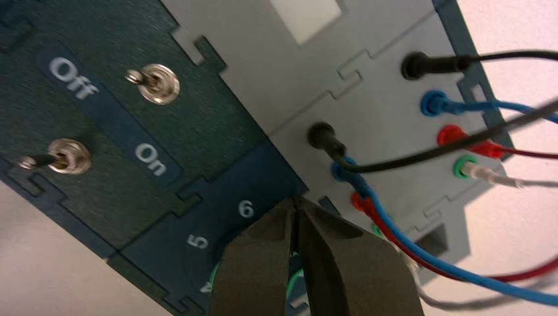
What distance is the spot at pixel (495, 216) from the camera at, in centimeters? 18.2 centimeters
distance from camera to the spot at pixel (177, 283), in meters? 0.158 meters
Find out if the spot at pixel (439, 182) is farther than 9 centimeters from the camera Yes
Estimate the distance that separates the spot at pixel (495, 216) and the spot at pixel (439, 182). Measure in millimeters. 59 millimeters
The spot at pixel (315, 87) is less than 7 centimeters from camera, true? No
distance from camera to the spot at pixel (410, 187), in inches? 6.3 inches
